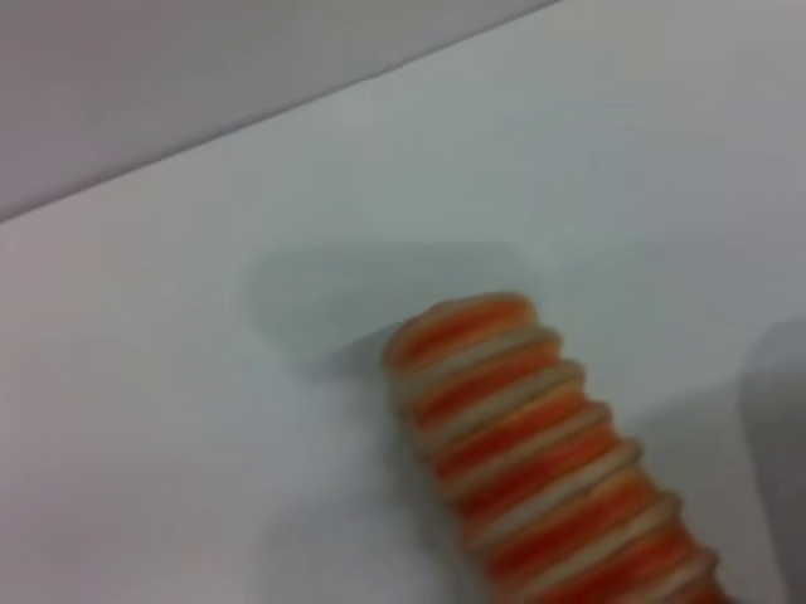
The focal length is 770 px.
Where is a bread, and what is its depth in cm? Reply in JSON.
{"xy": [563, 516], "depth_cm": 21.9}
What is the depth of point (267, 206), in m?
0.303
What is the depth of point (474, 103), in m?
0.314
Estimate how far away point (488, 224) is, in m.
0.294
